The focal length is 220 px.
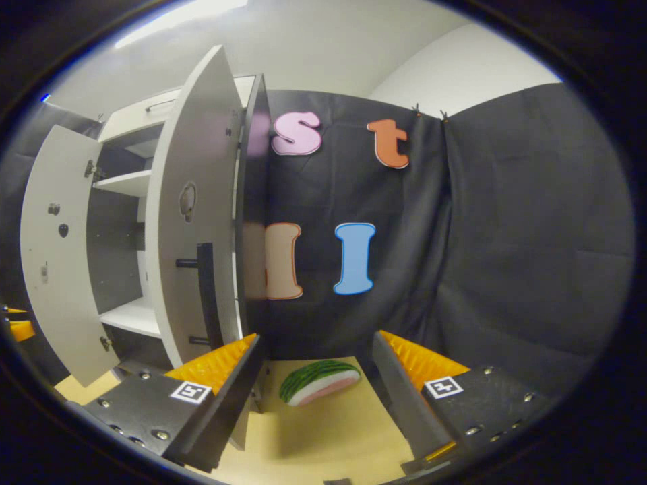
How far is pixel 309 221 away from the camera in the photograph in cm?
77.4

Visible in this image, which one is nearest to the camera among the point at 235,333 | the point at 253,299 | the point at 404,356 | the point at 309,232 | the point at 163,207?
the point at 404,356

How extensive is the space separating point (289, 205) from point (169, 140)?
616 millimetres

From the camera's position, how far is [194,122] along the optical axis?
17.8 centimetres

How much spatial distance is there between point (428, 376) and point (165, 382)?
12.5cm

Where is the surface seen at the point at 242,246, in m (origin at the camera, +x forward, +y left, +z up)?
(0.395, 0.156, -0.008)

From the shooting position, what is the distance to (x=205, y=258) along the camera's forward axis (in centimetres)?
18.3

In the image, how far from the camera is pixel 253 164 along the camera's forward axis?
456 mm

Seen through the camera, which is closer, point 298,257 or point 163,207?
point 163,207

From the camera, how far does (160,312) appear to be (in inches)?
5.69

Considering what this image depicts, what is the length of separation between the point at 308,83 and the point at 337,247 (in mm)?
2018

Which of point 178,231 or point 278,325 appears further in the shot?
point 278,325

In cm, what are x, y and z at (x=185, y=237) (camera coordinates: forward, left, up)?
(19.8, 14.8, 0.7)

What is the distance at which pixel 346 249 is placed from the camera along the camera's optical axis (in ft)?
2.668

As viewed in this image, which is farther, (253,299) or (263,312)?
(263,312)

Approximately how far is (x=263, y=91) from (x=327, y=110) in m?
0.372

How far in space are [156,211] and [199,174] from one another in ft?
0.347

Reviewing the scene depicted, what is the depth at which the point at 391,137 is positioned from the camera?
0.811 meters

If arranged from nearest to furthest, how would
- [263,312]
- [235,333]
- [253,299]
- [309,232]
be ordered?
[235,333] < [253,299] < [263,312] < [309,232]

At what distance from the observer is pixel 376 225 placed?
827mm

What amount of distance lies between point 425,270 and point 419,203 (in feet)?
1.083

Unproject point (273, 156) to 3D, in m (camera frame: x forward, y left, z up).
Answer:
(0.727, 0.179, 0.361)

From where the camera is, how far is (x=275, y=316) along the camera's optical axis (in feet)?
2.570
